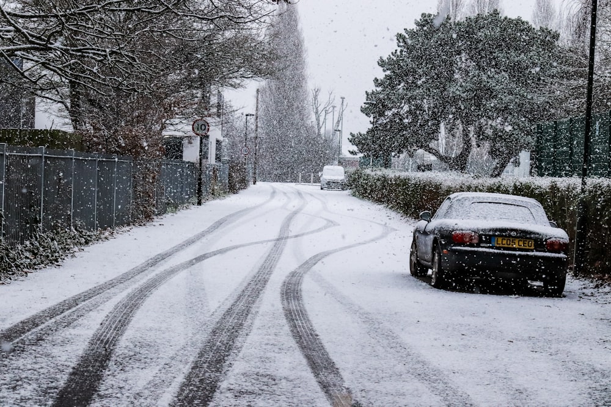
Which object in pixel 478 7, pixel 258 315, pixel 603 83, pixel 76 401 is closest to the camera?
pixel 76 401

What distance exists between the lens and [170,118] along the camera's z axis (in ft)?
82.5

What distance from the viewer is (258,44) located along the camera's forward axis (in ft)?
82.3

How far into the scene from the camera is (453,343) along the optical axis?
659 centimetres

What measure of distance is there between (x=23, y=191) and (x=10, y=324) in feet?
16.1

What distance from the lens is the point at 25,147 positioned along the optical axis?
37.6ft

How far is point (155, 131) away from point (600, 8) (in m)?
16.0

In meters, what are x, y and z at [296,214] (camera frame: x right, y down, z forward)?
(-0.34, 0.39, 25.91)

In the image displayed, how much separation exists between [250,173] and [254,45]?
47.5 metres

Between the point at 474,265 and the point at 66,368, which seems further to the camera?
the point at 474,265

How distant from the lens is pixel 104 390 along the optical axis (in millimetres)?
4844

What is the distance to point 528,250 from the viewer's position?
9.52 meters

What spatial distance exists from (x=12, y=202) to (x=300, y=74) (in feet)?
228

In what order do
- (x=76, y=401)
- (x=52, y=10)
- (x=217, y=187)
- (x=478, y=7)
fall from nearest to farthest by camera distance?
1. (x=76, y=401)
2. (x=52, y=10)
3. (x=217, y=187)
4. (x=478, y=7)

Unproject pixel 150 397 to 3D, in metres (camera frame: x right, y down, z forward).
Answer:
(-1.00, 1.25, 4.70)

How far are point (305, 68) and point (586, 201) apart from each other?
70.0 metres

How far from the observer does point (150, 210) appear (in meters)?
20.6

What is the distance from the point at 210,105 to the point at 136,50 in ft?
45.8

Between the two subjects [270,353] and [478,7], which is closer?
[270,353]

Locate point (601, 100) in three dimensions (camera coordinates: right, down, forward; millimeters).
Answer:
(12185, -4250, 30047)

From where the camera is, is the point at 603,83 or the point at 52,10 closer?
the point at 52,10

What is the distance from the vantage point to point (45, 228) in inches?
492

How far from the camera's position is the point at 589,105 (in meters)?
12.3
